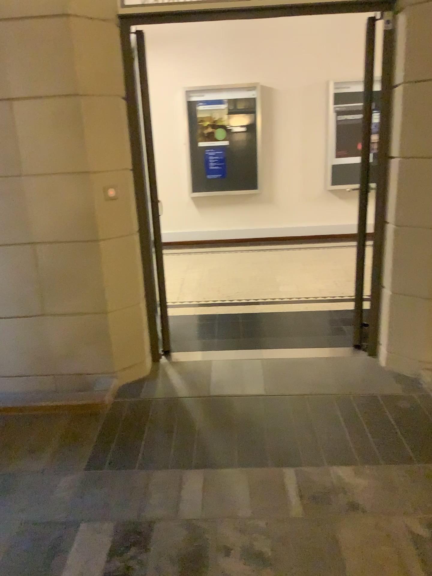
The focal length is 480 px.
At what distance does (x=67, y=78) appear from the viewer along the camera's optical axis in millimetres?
2498

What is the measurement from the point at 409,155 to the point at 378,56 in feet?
1.94

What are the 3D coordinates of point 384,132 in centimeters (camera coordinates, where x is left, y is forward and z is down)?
(-99, 280, -87)

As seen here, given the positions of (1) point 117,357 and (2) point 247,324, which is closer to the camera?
(1) point 117,357

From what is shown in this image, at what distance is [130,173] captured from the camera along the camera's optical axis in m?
2.81

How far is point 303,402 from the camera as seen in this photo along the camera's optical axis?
2711 millimetres

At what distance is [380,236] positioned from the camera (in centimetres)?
300

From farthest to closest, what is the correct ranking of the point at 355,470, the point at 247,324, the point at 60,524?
the point at 247,324
the point at 355,470
the point at 60,524

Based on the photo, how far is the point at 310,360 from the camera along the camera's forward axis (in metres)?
3.23

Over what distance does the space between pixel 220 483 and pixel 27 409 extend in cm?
128

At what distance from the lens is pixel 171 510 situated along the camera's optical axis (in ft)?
6.42

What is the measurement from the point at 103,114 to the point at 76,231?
26.3 inches

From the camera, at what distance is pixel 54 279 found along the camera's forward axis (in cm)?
282

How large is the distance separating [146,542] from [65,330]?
4.76 ft

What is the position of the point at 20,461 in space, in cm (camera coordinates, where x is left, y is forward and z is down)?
(94, 229, 86)

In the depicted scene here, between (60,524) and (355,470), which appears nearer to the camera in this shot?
(60,524)

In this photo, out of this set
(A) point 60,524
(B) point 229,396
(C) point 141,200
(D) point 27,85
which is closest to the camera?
(A) point 60,524

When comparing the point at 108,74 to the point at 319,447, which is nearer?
the point at 319,447

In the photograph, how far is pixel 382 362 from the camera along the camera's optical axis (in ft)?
10.1

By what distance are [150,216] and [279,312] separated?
159 cm

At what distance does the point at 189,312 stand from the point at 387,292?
1.81 meters

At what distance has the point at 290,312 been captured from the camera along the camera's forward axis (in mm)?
4125

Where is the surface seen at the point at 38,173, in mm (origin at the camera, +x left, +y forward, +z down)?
(978, 2639, -600)
